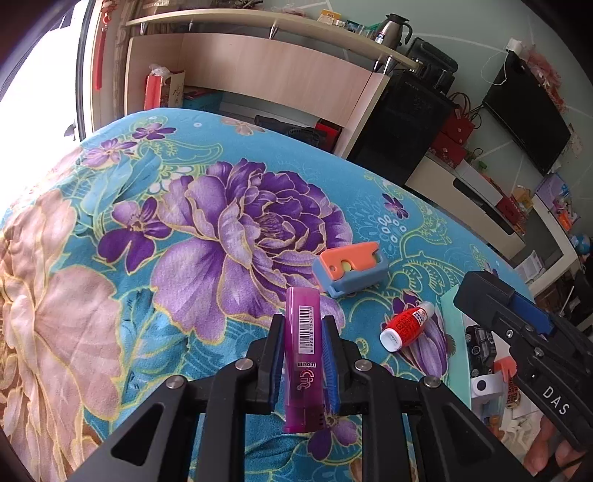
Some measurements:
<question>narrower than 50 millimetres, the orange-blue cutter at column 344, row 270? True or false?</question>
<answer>true</answer>
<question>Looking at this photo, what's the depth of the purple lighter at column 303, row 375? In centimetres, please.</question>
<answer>9.9 centimetres</answer>
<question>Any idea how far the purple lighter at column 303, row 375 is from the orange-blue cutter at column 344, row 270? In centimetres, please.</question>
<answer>10.1 centimetres</answer>
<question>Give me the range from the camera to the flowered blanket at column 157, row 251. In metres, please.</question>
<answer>0.149 metres</answer>
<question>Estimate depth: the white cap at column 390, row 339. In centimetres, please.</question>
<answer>16.6 centimetres</answer>
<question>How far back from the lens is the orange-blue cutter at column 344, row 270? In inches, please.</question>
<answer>7.1 inches</answer>
